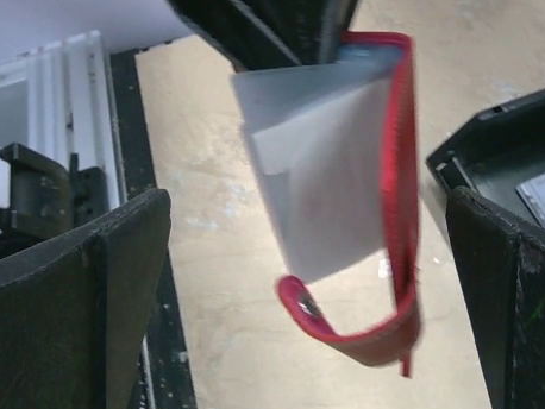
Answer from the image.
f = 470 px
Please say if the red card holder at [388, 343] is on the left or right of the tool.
right
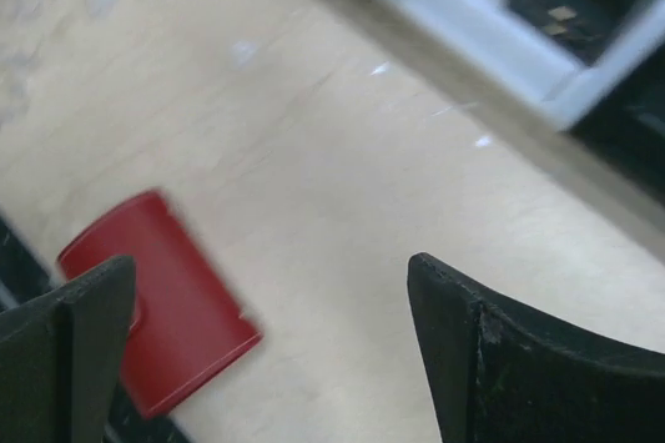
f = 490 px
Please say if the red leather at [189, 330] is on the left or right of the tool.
left
